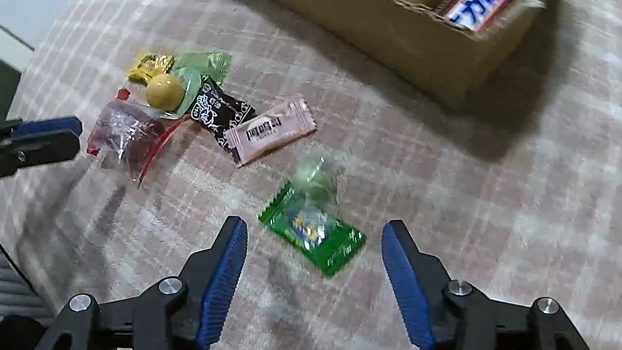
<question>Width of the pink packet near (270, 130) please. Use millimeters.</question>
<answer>21mm</answer>
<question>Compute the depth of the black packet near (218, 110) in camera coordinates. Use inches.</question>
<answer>7in</answer>
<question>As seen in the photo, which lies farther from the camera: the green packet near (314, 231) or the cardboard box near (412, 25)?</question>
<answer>the green packet</answer>
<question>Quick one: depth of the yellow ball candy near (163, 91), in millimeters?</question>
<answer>185mm</answer>
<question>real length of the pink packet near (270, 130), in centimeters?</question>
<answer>5cm</answer>
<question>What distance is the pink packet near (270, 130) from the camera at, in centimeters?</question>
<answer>17cm</answer>
